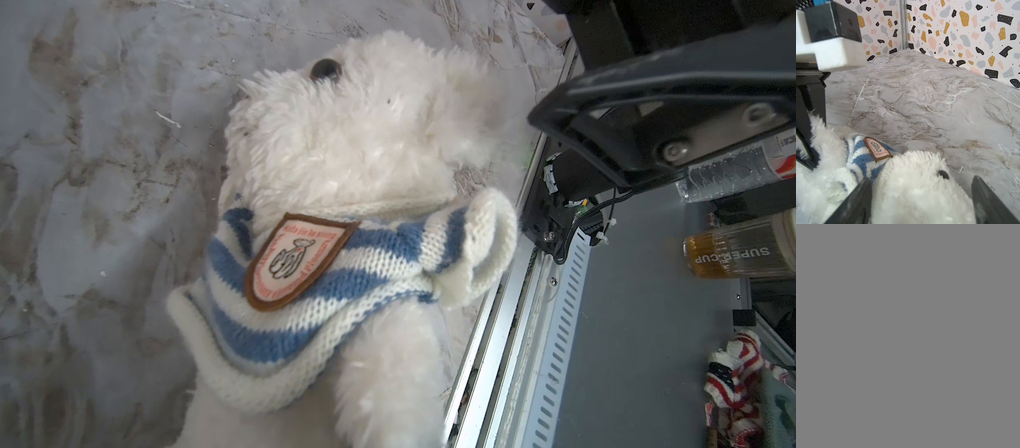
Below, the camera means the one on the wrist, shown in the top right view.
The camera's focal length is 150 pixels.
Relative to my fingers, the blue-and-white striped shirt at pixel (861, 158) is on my left.
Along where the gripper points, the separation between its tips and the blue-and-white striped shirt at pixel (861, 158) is 4.6 cm.
